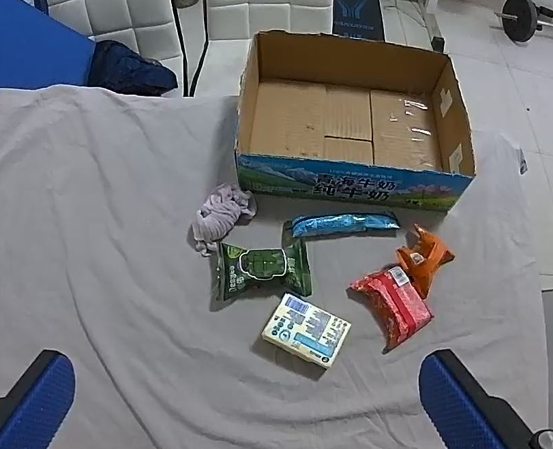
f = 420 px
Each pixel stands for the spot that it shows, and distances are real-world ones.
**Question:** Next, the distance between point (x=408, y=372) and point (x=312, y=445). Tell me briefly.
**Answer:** Approximately 16.1cm.

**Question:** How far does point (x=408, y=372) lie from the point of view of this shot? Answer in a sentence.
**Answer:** The camera is 52.8cm from point (x=408, y=372).

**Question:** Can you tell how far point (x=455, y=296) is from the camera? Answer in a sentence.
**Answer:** It's 58.0cm away.

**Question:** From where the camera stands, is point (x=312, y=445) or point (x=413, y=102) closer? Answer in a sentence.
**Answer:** Point (x=312, y=445) is in front.

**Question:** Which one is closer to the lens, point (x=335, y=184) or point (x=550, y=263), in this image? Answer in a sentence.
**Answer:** Point (x=335, y=184) is closer.

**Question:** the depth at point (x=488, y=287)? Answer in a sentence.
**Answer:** Its depth is about 58.8cm.

